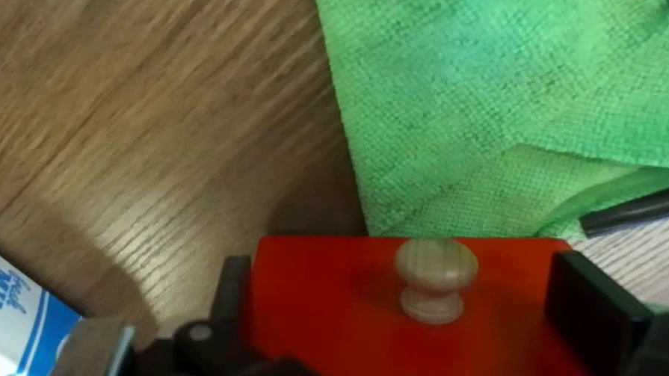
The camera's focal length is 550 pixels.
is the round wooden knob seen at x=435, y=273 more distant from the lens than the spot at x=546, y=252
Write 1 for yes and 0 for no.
0

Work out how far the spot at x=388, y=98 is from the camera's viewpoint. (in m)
0.183

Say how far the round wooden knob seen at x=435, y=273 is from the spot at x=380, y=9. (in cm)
8.0

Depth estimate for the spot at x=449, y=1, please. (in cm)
16.6

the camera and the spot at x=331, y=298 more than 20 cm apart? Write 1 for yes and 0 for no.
0

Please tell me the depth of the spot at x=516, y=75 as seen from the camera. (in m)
0.179

